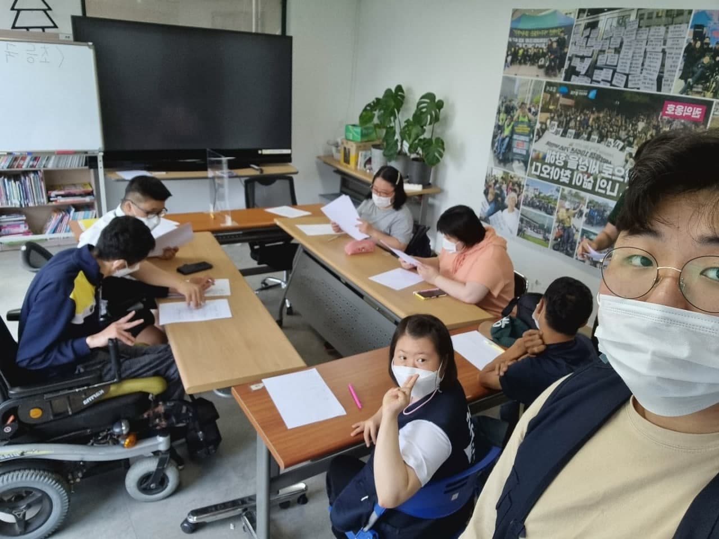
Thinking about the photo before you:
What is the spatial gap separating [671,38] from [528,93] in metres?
1.04

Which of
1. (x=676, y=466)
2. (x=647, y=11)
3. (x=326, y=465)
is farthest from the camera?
(x=647, y=11)

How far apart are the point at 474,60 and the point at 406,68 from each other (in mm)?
968

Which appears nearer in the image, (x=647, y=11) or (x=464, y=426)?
(x=464, y=426)

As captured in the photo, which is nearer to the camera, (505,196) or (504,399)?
(504,399)

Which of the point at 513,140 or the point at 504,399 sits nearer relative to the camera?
the point at 504,399

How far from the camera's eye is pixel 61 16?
4289 millimetres

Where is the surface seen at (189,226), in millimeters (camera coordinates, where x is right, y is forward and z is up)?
(-939, 2762, 237)

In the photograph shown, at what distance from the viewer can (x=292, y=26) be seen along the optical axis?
17.1 feet

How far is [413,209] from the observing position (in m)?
4.94

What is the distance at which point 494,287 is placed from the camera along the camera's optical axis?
8.04 feet

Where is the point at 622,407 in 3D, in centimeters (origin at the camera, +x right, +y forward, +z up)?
(38, 73, -20)

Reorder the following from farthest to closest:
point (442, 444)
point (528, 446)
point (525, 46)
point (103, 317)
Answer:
point (525, 46), point (103, 317), point (442, 444), point (528, 446)

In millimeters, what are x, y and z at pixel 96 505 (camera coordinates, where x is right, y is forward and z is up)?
(-1082, 2066, -973)

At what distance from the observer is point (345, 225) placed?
10.3 feet

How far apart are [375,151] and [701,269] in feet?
14.6

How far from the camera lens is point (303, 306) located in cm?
349

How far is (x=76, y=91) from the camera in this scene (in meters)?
4.10

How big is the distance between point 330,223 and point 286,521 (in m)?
1.93

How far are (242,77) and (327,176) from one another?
1586 mm

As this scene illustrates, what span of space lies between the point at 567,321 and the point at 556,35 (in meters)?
2.73

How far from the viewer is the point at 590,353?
1.75 metres

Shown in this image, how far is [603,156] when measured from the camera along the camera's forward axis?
11.1 feet
